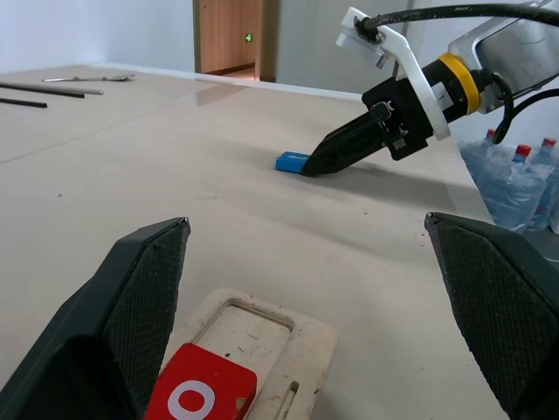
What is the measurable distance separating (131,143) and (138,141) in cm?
1.1

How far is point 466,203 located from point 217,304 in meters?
0.221

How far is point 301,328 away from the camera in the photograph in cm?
14.8

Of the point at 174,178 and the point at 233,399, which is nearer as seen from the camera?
the point at 233,399

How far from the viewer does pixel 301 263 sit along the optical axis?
0.649ft

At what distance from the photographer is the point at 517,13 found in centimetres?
20.8

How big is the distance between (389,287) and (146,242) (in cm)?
14.2

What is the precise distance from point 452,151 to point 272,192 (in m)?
0.247

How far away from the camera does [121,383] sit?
0.204 feet

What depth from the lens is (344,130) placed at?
0.277m

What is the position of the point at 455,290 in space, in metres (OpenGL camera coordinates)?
(0.044, -0.020, -0.087)

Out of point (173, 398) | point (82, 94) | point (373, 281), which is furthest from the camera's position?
point (82, 94)

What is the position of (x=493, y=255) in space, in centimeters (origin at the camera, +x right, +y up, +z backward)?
(4.6, -0.9, -7.4)

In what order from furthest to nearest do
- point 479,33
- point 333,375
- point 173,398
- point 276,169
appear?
point 276,169 → point 479,33 → point 333,375 → point 173,398

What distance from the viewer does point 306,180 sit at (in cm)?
29.9

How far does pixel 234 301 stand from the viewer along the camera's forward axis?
0.533 feet

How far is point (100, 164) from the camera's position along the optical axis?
30.1 centimetres

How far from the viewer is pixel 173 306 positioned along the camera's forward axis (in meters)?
0.091

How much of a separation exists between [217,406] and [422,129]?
0.230 m

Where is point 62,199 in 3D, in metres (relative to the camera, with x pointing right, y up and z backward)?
(-0.156, 0.009, -0.241)

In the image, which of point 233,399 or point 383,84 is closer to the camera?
point 233,399

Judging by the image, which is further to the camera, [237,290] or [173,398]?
[237,290]

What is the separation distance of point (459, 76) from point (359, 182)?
110 mm
